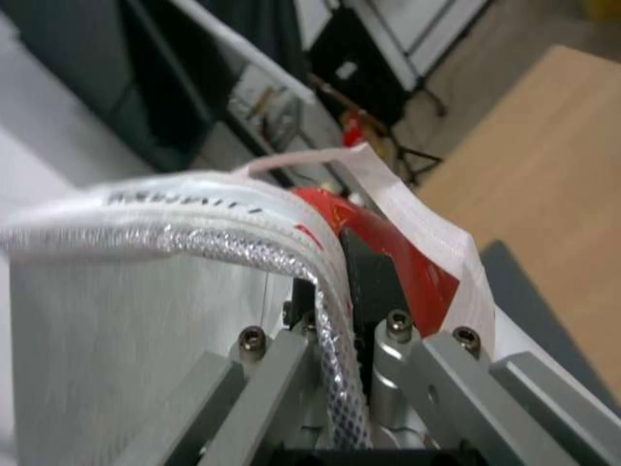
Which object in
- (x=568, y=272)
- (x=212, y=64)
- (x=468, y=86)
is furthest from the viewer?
(x=468, y=86)

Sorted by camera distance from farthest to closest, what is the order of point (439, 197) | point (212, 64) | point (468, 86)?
point (468, 86), point (212, 64), point (439, 197)

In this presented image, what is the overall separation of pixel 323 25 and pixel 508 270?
2157 mm

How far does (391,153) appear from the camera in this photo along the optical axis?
2404mm

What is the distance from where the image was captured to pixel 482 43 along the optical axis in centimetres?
222.7

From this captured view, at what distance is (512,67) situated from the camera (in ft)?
6.082

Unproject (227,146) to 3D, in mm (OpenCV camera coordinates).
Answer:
(-312, -251, 1183)

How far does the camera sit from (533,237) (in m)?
0.440

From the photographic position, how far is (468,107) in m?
1.989

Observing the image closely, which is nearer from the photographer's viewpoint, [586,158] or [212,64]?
[586,158]

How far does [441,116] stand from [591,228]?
1966mm

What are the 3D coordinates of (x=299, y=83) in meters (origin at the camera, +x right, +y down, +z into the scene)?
(-0.036, -0.402, 1.103)

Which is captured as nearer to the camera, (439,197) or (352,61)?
(439,197)

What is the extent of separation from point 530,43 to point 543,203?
1.875 metres

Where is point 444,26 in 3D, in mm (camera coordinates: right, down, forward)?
(1010, -1183, 2339)

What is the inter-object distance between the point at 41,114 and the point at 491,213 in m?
0.928

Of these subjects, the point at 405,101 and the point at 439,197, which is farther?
the point at 405,101

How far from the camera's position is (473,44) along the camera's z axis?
2.333m

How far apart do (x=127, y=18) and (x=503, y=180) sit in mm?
932

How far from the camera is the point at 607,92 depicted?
0.455 m

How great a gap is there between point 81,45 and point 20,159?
231mm

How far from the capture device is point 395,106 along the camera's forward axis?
8.317 ft

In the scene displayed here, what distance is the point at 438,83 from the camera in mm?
2444
